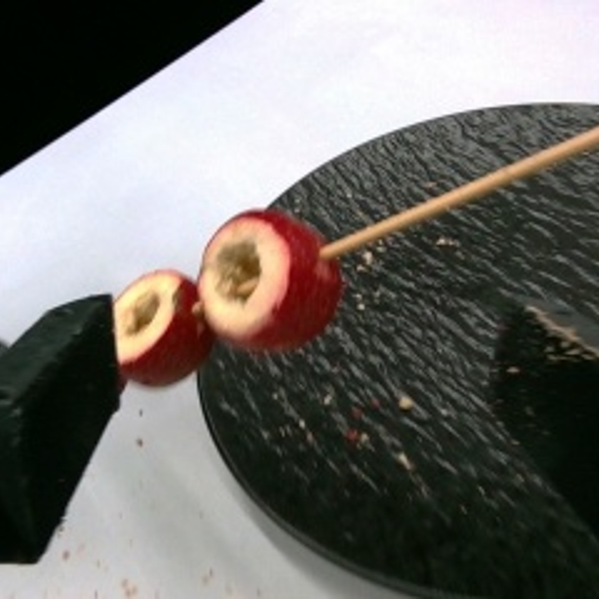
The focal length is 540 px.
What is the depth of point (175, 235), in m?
0.314
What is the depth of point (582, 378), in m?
0.076
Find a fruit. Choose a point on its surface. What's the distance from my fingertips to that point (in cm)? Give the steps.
Where the fingertips would meet: at (309, 331), depth ~ 11.2 cm
Fruit: at (268, 285), depth ~ 11.5 cm
Forward = object depth - fingertip depth = 11.5 - 11.2 = 0.3 cm
Right of the fingertips ~ -0.8 cm
Down from the fingertips ~ -0.9 cm
Distance = sqrt(forward**2 + right**2 + down**2) = sqrt(0.3**2 + (-0.8)**2 + (-0.9)**2) = 1.2 cm
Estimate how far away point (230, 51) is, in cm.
48.9
